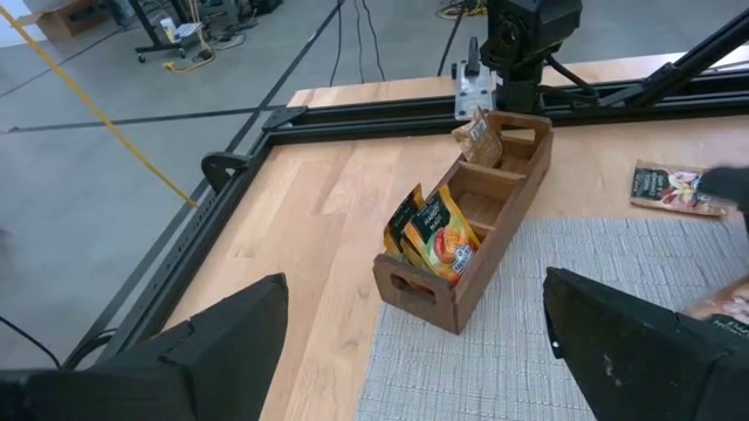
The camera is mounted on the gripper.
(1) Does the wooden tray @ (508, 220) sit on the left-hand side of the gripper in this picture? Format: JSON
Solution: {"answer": false}
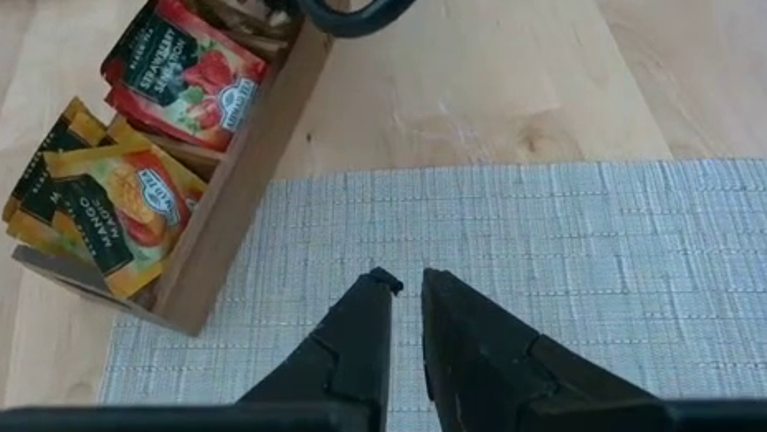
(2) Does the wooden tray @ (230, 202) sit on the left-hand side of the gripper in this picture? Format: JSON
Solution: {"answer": true}
